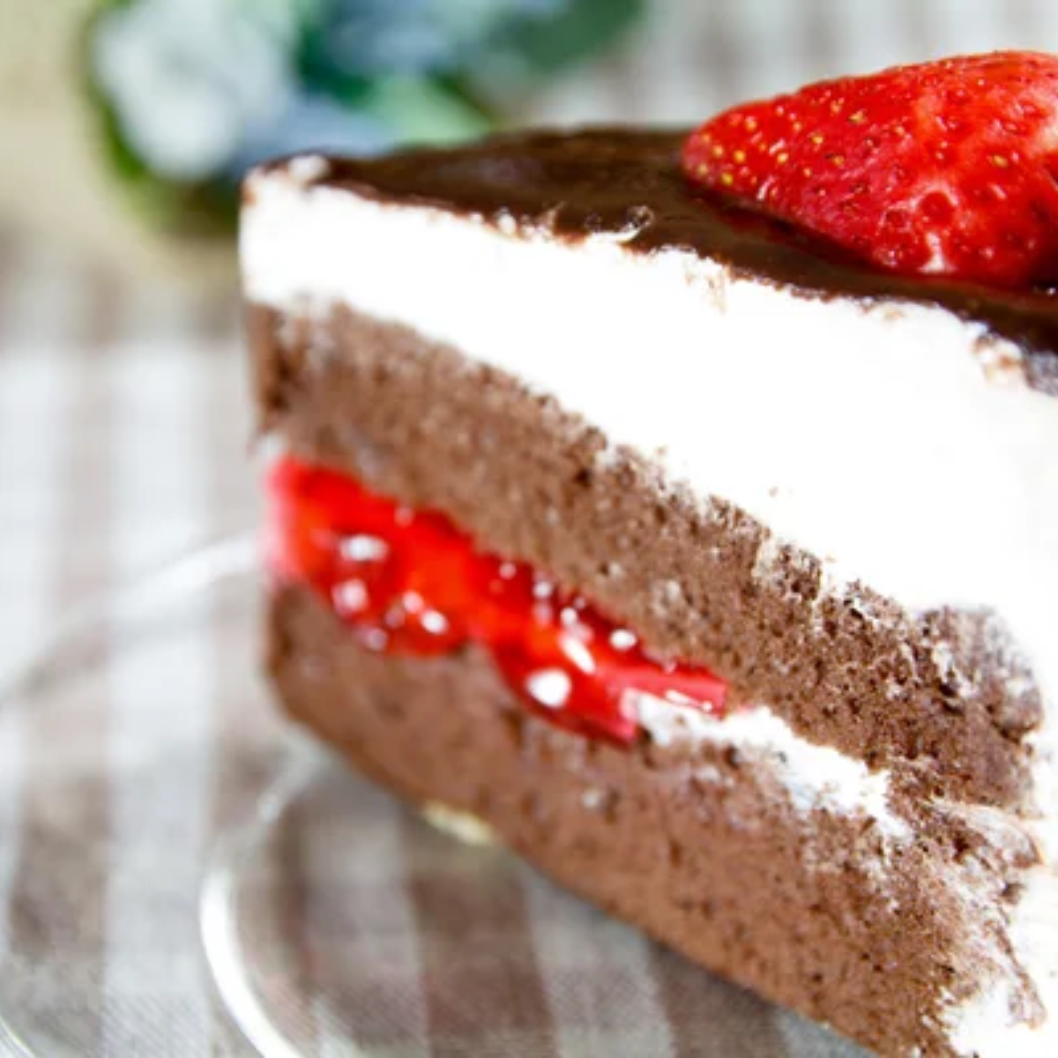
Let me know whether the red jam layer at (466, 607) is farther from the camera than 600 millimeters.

no

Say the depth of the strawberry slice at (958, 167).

199 millimeters

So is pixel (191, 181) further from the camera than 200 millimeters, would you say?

yes

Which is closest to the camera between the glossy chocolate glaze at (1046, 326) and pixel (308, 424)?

the glossy chocolate glaze at (1046, 326)

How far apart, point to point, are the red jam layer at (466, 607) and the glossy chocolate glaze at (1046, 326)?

72 millimeters

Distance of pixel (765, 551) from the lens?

215 millimeters

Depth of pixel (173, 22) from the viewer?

334 millimeters

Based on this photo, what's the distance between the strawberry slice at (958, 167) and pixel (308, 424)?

77 millimeters

